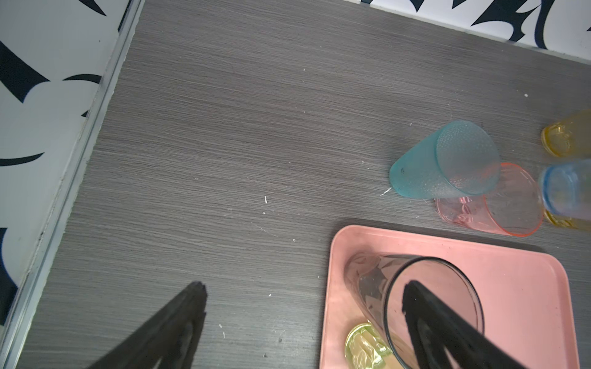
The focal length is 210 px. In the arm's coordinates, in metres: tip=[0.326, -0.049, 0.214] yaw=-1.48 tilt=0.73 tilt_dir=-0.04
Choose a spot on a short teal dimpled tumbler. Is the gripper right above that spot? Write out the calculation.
Short teal dimpled tumbler: pixel (450, 165)
Where the gripper would land: (283, 254)
Error right in the picture ~ 0.169 m
Error up in the picture ~ 0.090 m
Picture right, in the arm's axes = (cos(yaw), sin(yaw)) = (cos(-1.48), sin(-1.48)) = (0.091, -0.996)
Picture up, in the arm's axes = (-sin(yaw), cos(yaw)) = (0.996, 0.091)
Move = error right * picture right + error up * picture up = 0.169 * (0.091, -0.996) + 0.090 * (0.996, 0.091) = (0.105, -0.160) m
Target = tip + move = (0.326, -0.049) + (0.105, -0.160) = (0.431, -0.209) m
Length of the move = sqrt(0.105**2 + (-0.160)**2) = 0.191 m
Lined up (within 0.02 m)? 0.191 >= 0.02, so no
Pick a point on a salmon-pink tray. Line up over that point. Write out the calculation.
Salmon-pink tray: pixel (520, 281)
Where the gripper would land: (283, 254)
Error right in the picture ~ 0.370 m
Error up in the picture ~ -0.044 m
Picture right, in the arm's axes = (cos(yaw), sin(yaw)) = (cos(-1.48), sin(-1.48)) = (0.091, -0.996)
Picture up, in the arm's axes = (-sin(yaw), cos(yaw)) = (0.996, 0.091)
Move = error right * picture right + error up * picture up = 0.370 * (0.091, -0.996) + (-0.044) * (0.996, 0.091) = (-0.010, -0.373) m
Target = tip + move = (0.326, -0.049) + (-0.010, -0.373) = (0.316, -0.422) m
Length of the move = sqrt((-0.010)**2 + (-0.373)**2) = 0.373 m
Lined up already (within 0.02 m)? 0.373 >= 0.02, so no
